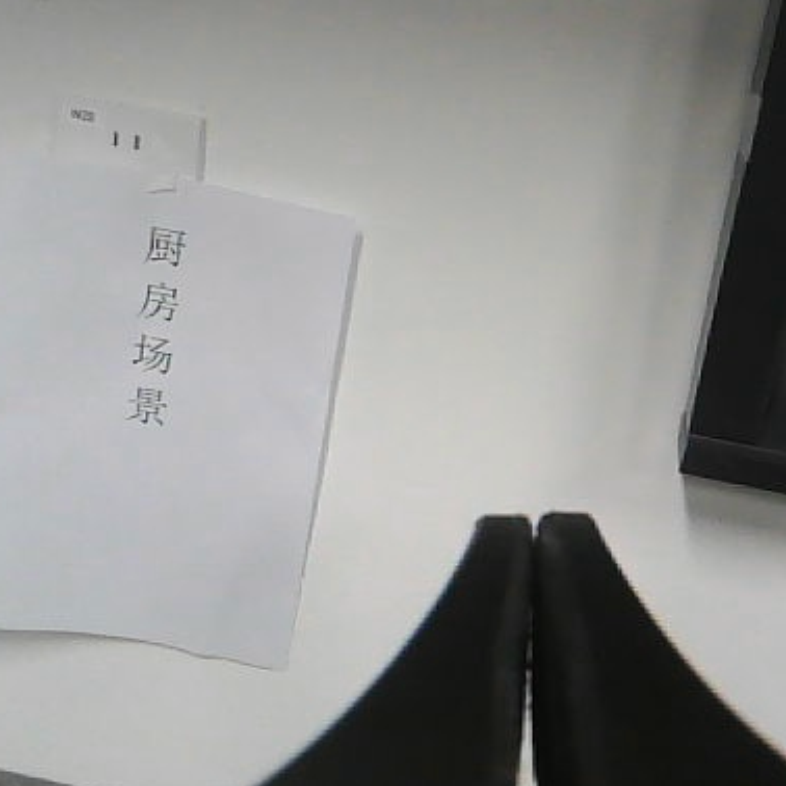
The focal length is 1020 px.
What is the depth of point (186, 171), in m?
0.580
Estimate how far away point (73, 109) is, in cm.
58.0
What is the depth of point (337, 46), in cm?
56.2
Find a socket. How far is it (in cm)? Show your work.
Position in the image: (111, 134)
Endpoints: (54, 124), (204, 150)
Size in the image = √((204 − 54)² + (150 − 124)²) = 152 px
Actual size ≈ 8.6 cm
Depth = focal length × actual size / size in the image = 1020 × 8.6 / 152 = 57.7 cm
